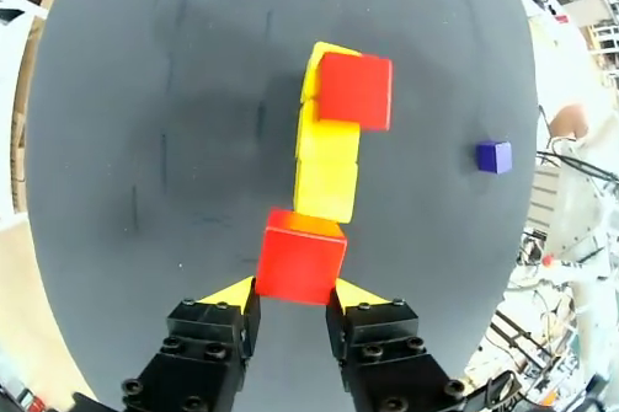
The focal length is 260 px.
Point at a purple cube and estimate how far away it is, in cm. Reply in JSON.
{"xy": [495, 155], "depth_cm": 20.7}
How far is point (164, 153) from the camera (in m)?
0.207
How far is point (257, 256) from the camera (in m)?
0.228
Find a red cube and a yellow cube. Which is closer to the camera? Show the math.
Red cube: at (303, 247), depth ≈ 9.2 cm
Yellow cube: at (325, 186), depth ≈ 13.5 cm
Comparison: 9.2 < 13.5
Closer to the camera: red cube
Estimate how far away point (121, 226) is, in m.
0.212
